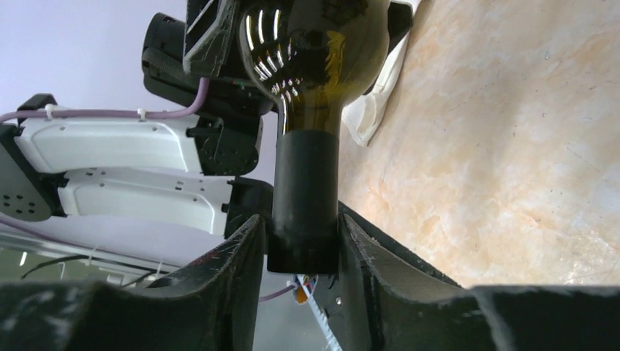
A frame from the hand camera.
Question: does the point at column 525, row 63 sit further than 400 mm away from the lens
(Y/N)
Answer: N

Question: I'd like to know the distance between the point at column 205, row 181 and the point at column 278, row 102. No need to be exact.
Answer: That's roughly 308 mm.

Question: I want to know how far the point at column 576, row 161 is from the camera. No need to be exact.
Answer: Around 185 mm.

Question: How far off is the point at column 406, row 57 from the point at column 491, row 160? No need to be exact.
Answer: My estimate is 223 mm.

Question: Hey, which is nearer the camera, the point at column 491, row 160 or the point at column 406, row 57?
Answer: The point at column 491, row 160 is in front.

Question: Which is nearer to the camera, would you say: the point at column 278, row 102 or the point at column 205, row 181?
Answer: The point at column 278, row 102.

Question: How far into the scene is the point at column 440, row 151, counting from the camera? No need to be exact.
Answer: 299 mm, roughly.

